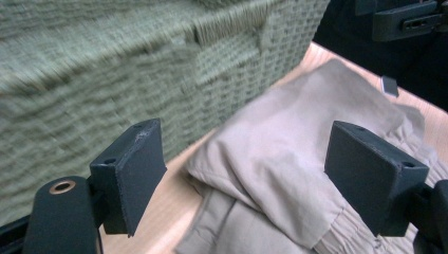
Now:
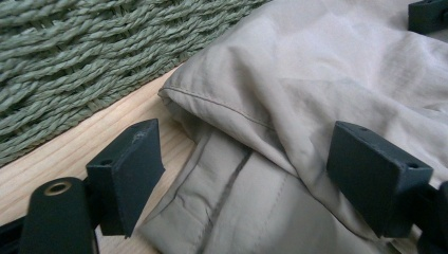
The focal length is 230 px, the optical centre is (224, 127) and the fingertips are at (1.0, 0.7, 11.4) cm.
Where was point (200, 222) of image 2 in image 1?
[208, 243]
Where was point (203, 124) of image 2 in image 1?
[207, 186]
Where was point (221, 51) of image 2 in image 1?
[214, 144]
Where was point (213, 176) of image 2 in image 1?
[215, 216]
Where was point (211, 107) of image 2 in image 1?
[213, 177]
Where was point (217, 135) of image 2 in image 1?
[216, 193]
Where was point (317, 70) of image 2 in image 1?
[273, 148]
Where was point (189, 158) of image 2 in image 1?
[200, 206]
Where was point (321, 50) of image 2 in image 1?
[276, 134]
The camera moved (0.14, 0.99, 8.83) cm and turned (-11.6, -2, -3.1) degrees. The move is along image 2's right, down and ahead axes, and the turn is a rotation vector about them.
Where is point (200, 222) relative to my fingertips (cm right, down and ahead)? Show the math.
Match in image 1: (208, 243)
Lens distortion: small
With the camera's turn undone = (208, 243) rotated by (11.6, 2, 3.1) degrees = (212, 188)
Shift in y = 188 - 222 = -34 px
Pixels from centre = 188 - 127 = 61 px
Depth = (focal length * move down - pixels from centre * move ahead) / shift = (230 * 0.99 - 61 * 8.83) / (-34) = (227.7 - 538.63) / (-34) = -310.93 / (-34) = 9.1 cm
Right of the camera = (x - centre x) * depth / focal length = (200 - 224) * 9.1 / 230 = -0.9 cm
Down from the camera = (y - centre y) * depth / focal length = (222 - 127) * 9.1 / 230 = 3.8 cm
From the fingertips = (right, down, depth) - fingertips = (-0.9, 3.8, 9.1) - (1.0, 0.7, 11.4) = (-1.9, 3.1, -2.3) cm
Would the fingertips close on that exact spot? no
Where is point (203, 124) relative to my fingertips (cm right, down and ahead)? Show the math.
Match in image 1: (207, 186)
Lens distortion: small
With the camera's turn undone = (207, 186) rotated by (11.6, 2, 3.1) degrees = (214, 137)
Shift in y = 137 - 124 = 13 px
Pixels from centre = 137 - 127 = 10 px
Depth = (focal length * move down - pixels from centre * move ahead) / shift = (230 * 0.99 - 10 * 8.83) / 13 = (227.7 - 88.3) / 13 = 139.4 / 13 = 10.7 cm
Right of the camera = (x - centre x) * depth / focal length = (203 - 224) * 10.7 / 230 = -1.0 cm
Down from the camera = (y - centre y) * depth / focal length = (124 - 127) * 10.7 / 230 = -0.1 cm
From the fingertips = (right, down, depth) - fingertips = (-1.0, -0.1, 10.7) - (1.0, 0.7, 11.4) = (-2.0, -0.8, -0.7) cm
Would the fingertips close on that exact spot? maybe
